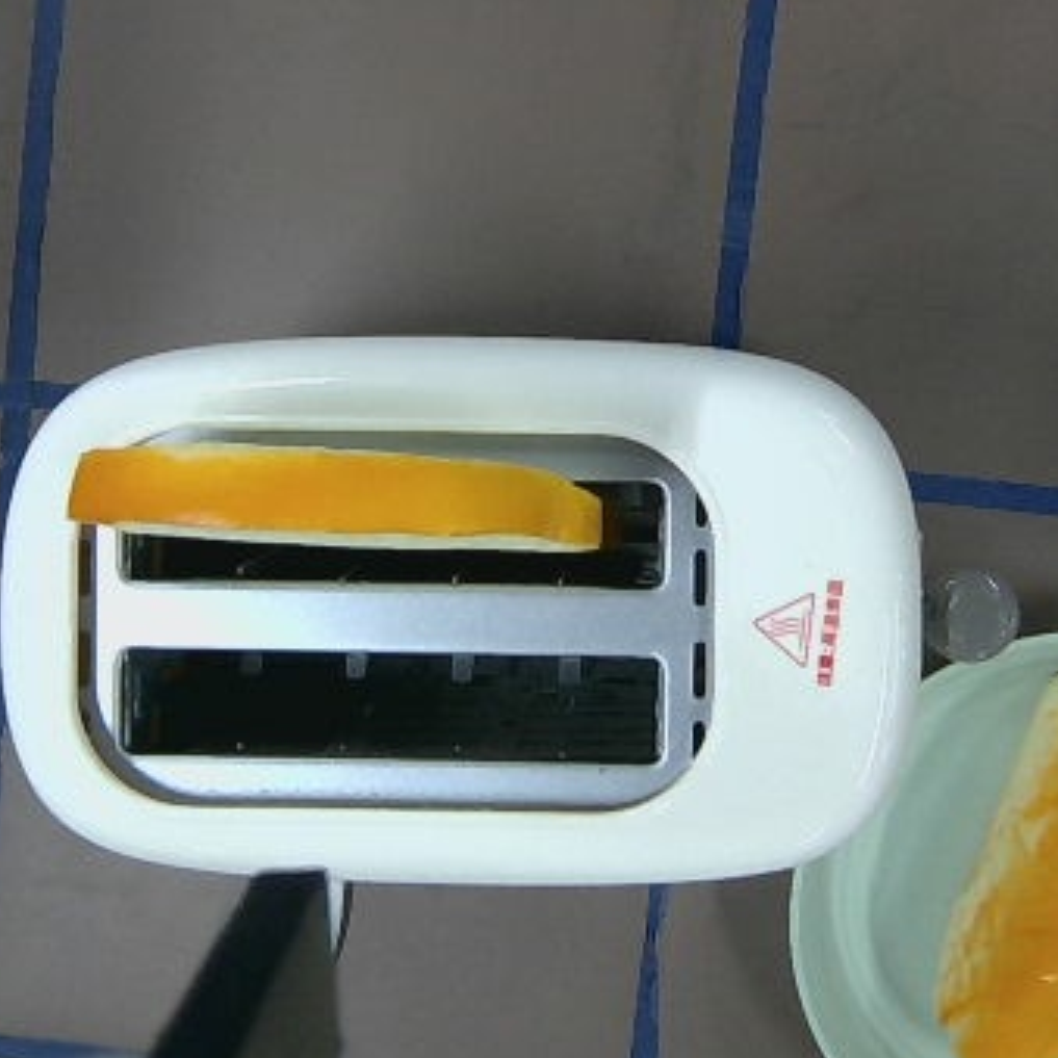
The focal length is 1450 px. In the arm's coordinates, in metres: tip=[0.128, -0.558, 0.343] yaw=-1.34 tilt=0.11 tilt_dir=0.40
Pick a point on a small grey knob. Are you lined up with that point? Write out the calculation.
Small grey knob: at (975, 610)
Spot straight below the gripper: (724, 611)
Gap right in the picture ≈ 0.063 m
Gap up in the picture ≈ -0.006 m
Picture right, in the arm's axes = (cos(yaw), sin(yaw)) = (cos(-1.34), sin(-1.34)) = (0.229, -0.973)
Picture up, in the arm's axes = (-sin(yaw), cos(yaw)) = (0.973, 0.229)
Move = gap right × picture right + gap up × picture up = 0.063 × (0.229, -0.973) + (-0.006) × (0.973, 0.229) = (0.009, -0.063) m
Target = tip + move = (0.128, -0.558) + (0.009, -0.063) = (0.137, -0.621) m
Distance to move = √(0.009² + (-0.063)²) = 0.064 m
Lined up (within 0.02 m)? 0.064 ≥ 0.02, so no
